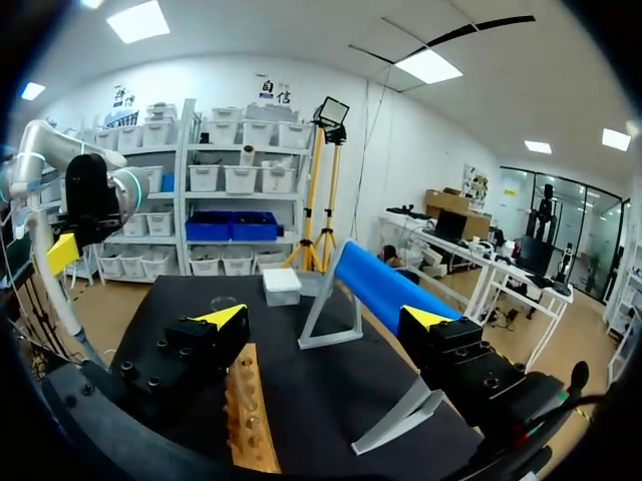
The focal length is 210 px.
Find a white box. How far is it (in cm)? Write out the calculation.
Location: (282, 285)
Opposite edges: (264, 287), (300, 287)
Size in pixels = 300 - 264 = 36 px
Actual size ≈ 10.6 cm
Depth = focal length · actual size / size in pixels = 210 · 10.6 / 36 = 61.8 cm
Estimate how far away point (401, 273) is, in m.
1.883
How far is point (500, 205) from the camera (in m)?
4.154
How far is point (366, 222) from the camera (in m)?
2.903
